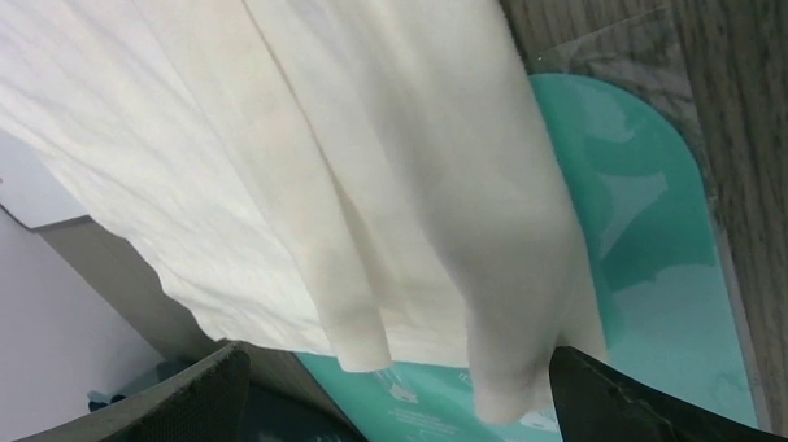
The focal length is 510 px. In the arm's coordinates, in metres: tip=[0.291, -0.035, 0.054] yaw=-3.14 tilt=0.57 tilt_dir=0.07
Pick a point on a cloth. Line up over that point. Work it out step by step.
Cloth: pixel (321, 152)
Going straight down, the gripper lands at: (471, 263)
Error right in the picture ≈ -0.057 m
Error up in the picture ≈ 0.024 m
Picture right, in the arm's axes = (cos(yaw), sin(yaw)) = (cos(-3.14), sin(-3.14)) = (-1.000, -0.002)
Picture up, in the arm's axes = (-sin(yaw), cos(yaw)) = (0.002, -1.000)
Move = error right × picture right + error up × picture up = -0.057 × (-1.000, -0.002) + 0.024 × (0.002, -1.000) = (0.057, -0.024) m
Goal = tip + move = (0.291, -0.035) + (0.057, -0.024) = (0.348, -0.059) m
Length of the move = √(0.057² + (-0.024)²) = 0.062 m
Lined up before the move (within 0.02 m)? 0.062 ≥ 0.02, so no
